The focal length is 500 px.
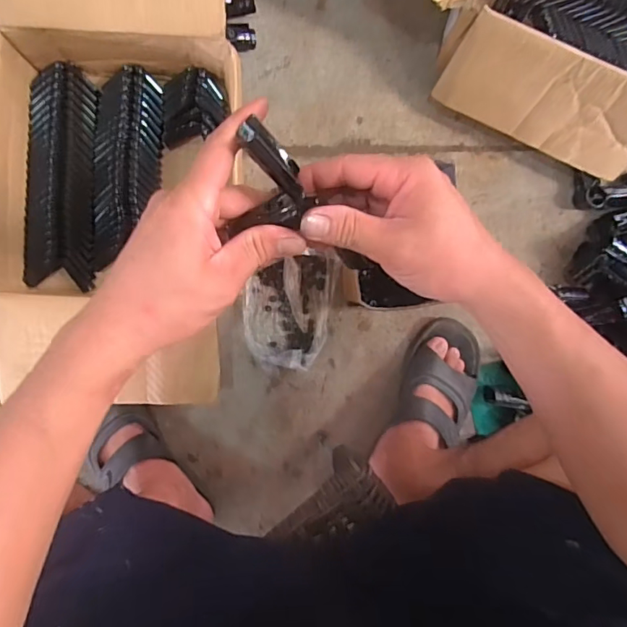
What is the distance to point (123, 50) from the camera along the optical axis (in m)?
0.63

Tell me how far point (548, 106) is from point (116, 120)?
0.60 metres

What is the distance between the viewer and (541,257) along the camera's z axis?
78.9 cm

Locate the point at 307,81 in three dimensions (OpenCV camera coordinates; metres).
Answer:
(-0.010, -0.350, 0.723)

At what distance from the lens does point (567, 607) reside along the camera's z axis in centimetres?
40.2

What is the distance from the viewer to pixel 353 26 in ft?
2.41

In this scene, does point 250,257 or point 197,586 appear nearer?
point 250,257

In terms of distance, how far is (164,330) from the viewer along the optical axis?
28.2cm

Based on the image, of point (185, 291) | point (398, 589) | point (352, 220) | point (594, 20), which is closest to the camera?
point (185, 291)

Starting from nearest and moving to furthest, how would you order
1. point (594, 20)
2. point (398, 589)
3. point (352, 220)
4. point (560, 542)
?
point (352, 220)
point (560, 542)
point (398, 589)
point (594, 20)

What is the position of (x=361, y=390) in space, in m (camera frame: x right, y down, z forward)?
(0.069, 0.112, 0.758)

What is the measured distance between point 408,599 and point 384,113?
2.029 ft

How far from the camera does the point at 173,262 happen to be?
27.4 centimetres

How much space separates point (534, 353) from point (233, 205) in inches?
8.40

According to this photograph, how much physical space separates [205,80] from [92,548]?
58.3cm

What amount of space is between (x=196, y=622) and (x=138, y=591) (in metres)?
0.06

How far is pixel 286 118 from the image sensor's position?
71.8cm

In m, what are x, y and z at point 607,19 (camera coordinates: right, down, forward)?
(0.422, -0.426, 0.719)

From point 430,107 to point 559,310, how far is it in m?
0.54

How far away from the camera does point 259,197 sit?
333 mm

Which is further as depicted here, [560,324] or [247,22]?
[247,22]

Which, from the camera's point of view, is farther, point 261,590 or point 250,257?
point 261,590

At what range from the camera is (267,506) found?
75.6 cm
